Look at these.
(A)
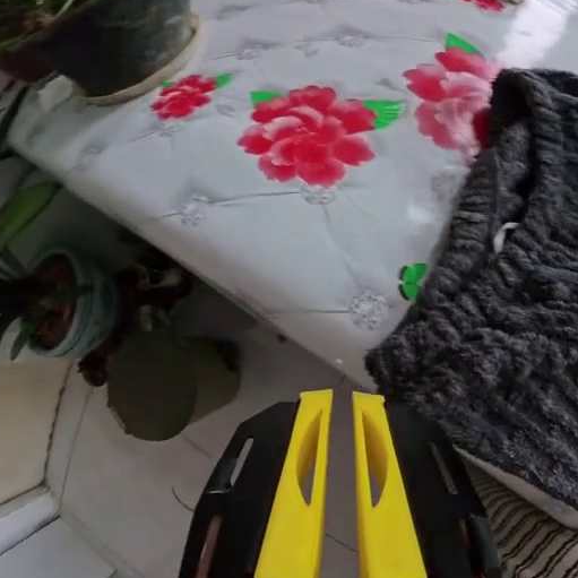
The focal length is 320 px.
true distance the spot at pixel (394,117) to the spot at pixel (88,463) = 182.0 centimeters
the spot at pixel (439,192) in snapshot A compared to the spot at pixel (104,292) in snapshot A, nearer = the spot at pixel (439,192) in snapshot A
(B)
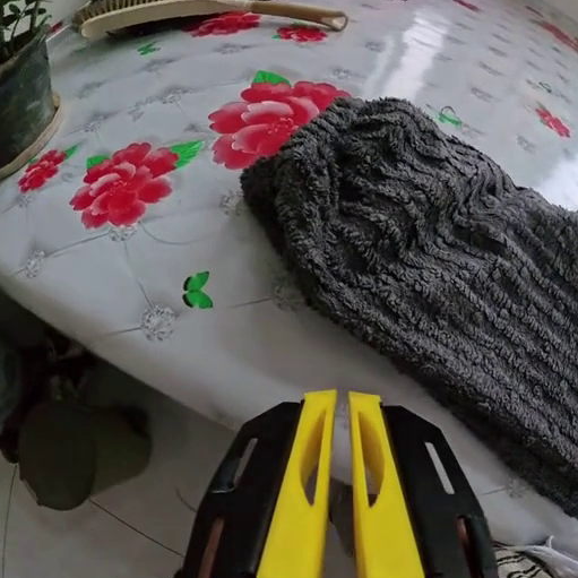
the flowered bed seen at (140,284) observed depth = 32.4 centimeters
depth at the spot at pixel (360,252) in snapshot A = 29.7 centimeters
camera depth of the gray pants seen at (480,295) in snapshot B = 27.5 centimeters
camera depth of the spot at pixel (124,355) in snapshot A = 86.8 centimeters
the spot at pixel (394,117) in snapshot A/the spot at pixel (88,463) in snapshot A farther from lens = the spot at pixel (88,463) in snapshot A
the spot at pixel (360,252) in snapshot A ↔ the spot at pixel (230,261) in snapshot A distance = 12.8 centimeters
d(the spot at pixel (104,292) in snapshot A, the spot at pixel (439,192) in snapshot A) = 80.1 centimeters
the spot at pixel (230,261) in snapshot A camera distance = 32.9 centimeters
